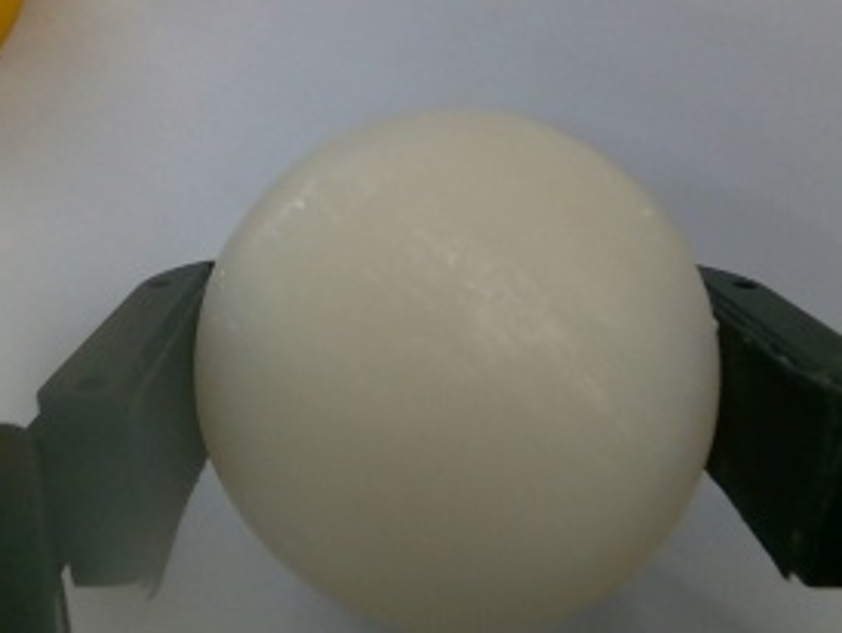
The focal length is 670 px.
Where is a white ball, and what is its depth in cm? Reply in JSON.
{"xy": [456, 333], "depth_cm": 7.0}
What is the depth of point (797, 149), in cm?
14.9
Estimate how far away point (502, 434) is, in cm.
6.9
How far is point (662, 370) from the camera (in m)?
0.07
